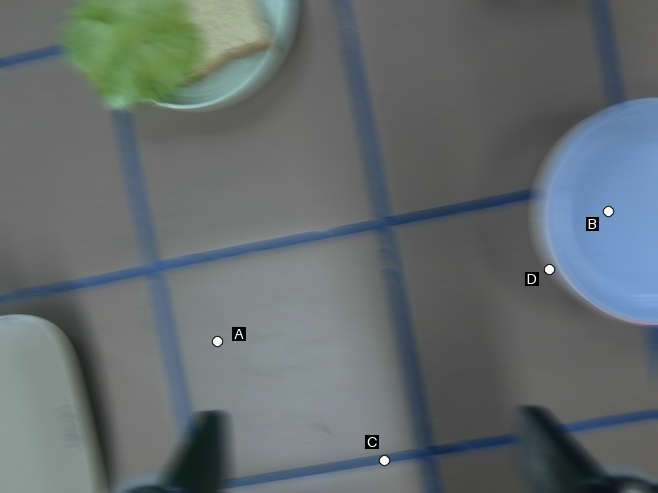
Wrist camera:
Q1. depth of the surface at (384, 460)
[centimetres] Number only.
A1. 49.0

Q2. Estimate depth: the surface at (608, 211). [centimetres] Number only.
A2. 46.1

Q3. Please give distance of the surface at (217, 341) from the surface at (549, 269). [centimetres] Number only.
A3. 34.4

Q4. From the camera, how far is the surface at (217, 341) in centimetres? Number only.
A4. 49.5

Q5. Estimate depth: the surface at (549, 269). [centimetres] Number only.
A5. 47.4

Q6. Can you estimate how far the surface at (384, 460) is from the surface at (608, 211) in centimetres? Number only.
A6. 33.4

